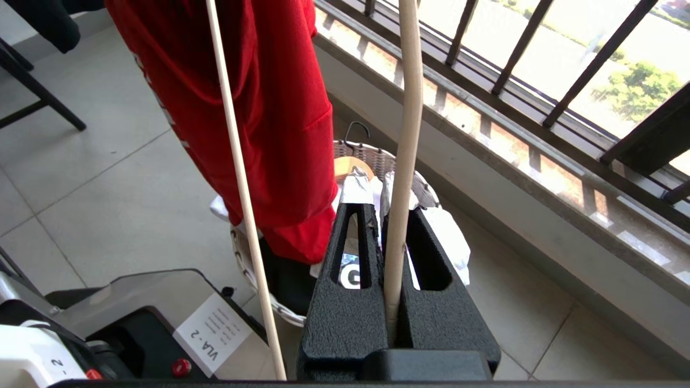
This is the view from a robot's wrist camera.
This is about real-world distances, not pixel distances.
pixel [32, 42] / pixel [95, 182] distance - 67.0 cm.
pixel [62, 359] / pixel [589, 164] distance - 93.2 cm.
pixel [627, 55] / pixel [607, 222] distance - 32.5 cm.
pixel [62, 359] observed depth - 38.2 cm.
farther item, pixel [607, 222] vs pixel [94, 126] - Pixel [94, 126].
